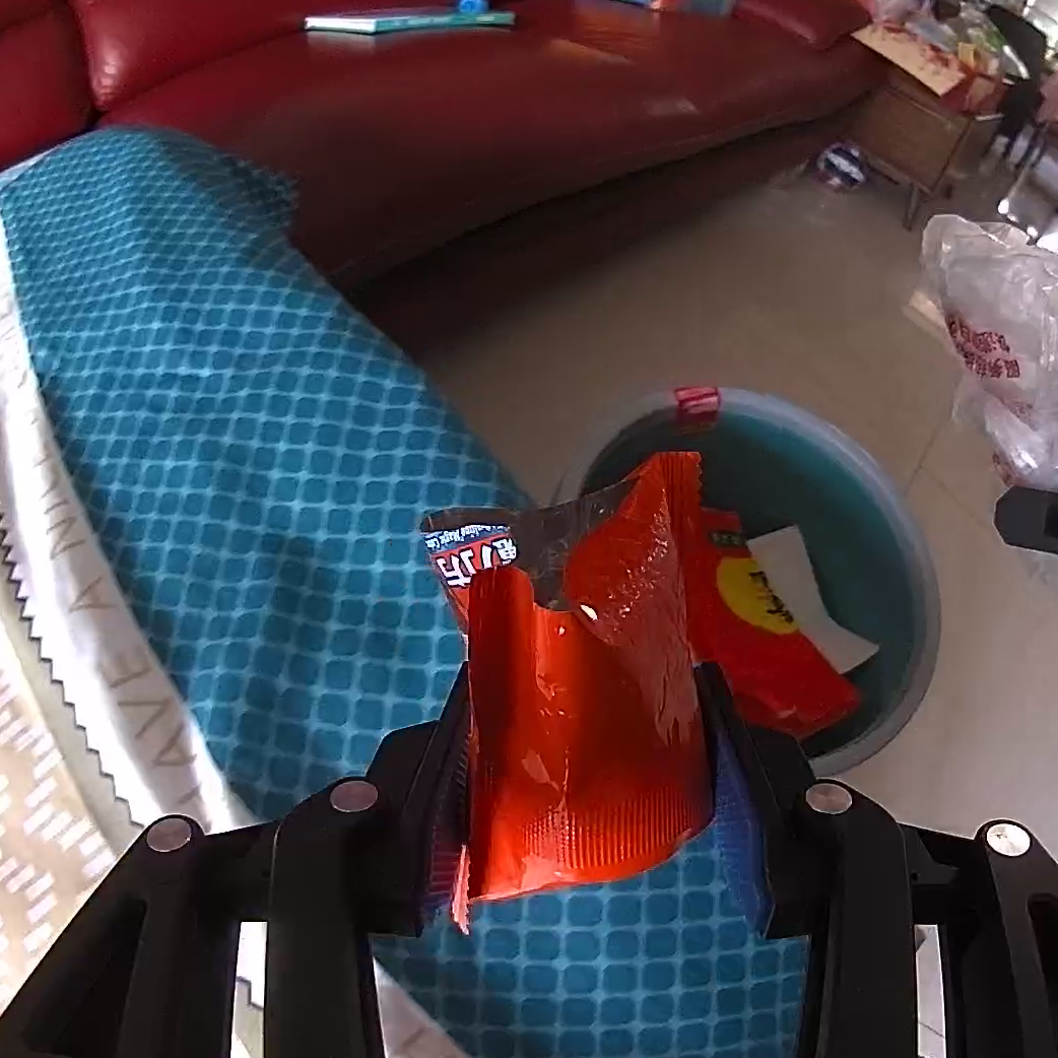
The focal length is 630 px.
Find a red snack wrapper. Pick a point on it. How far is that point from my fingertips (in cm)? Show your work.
Where the fingertips would meet: pixel (582, 691), depth ≈ 13.1 cm
Red snack wrapper: pixel (589, 772), depth ≈ 8.5 cm
Ahead = object depth - fingertip depth = 8.5 - 13.1 = -4.6 cm
Right of the fingertips ≈ 0.1 cm
Down from the fingertips ≈ 0.0 cm
Straight-line distance = √(ahead² + right² + down²) = √((-4.6)² + 0.1² + 0.0²) = 4.6 cm
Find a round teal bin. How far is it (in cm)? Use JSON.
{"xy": [775, 465], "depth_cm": 40.5}
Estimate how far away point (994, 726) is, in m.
0.766
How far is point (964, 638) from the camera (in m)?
0.838
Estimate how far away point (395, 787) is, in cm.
7.7
